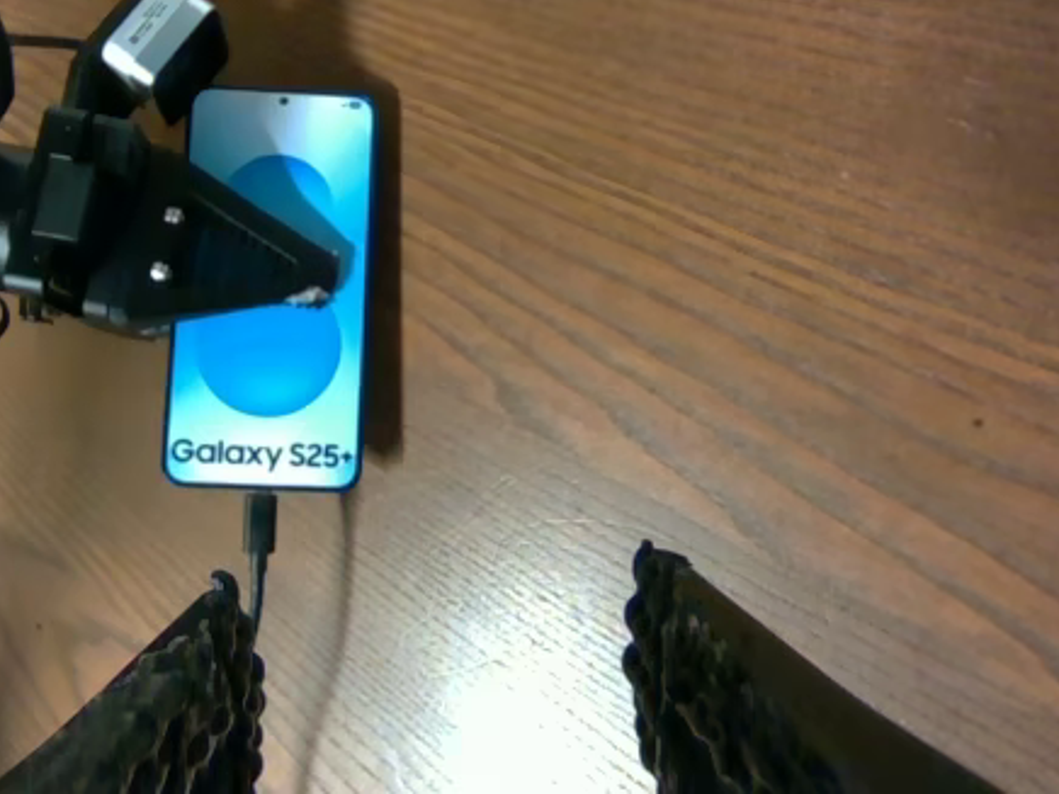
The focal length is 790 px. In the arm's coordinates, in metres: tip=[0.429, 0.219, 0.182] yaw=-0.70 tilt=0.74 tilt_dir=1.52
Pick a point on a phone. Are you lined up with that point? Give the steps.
Phone: pixel (263, 421)
Going straight down, the gripper lands at: (692, 529)
Gap right in the image ≈ -0.148 m
Gap up in the image ≈ 0.036 m
Image right, in the arm's axes = (cos(yaw), sin(yaw)) = (cos(-0.70), sin(-0.70)) = (0.765, -0.644)
Image up, in the arm's axes = (-sin(yaw), cos(yaw)) = (0.644, 0.765)
Move = gap right * image right + gap up * image up = -0.148 * (0.765, -0.644) + 0.036 * (0.644, 0.765) = (-0.090, 0.123) m
Goal = tip + move = (0.429, 0.219) + (-0.090, 0.123) = (0.339, 0.342) m
Length of the move = sqrt((-0.090)^2 + 0.123^2) = 0.152 m
Lined up (within 0.02 m)? 0.152 >= 0.02, so no
